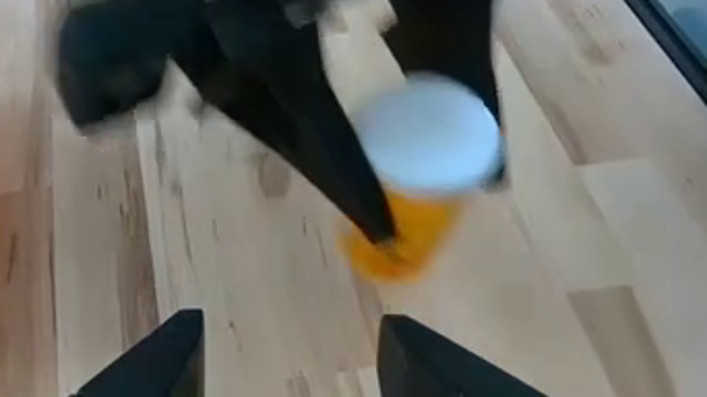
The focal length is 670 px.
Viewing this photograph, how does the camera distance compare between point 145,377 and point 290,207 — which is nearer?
point 145,377

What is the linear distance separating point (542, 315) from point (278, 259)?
0.392ft

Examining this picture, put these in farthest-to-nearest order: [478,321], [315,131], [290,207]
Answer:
1. [290,207]
2. [478,321]
3. [315,131]

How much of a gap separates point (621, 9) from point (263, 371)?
1.095 feet

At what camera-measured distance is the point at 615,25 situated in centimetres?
44.7

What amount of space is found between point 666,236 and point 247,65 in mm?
246

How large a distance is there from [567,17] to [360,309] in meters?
0.253

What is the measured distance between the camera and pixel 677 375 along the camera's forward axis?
302mm

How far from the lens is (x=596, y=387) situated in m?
0.292

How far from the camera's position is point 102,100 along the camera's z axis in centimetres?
20.0

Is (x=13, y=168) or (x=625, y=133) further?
(x=625, y=133)

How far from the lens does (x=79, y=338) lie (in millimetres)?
266

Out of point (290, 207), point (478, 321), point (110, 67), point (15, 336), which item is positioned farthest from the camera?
point (290, 207)

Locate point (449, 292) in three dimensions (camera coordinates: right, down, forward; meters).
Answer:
(0.042, 0.042, 0.310)

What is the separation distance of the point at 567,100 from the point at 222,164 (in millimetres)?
197

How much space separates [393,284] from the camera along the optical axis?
308 mm

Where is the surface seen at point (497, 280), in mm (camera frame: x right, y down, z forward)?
(64, 38, 318)

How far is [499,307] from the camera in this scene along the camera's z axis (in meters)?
0.309

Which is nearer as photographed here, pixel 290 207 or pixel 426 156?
pixel 426 156

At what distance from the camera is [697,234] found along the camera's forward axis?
1.153ft

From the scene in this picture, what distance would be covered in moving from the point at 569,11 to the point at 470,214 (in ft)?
0.603

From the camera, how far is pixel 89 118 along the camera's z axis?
0.674 feet

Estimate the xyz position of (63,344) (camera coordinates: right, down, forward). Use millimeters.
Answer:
(-122, 61, 264)
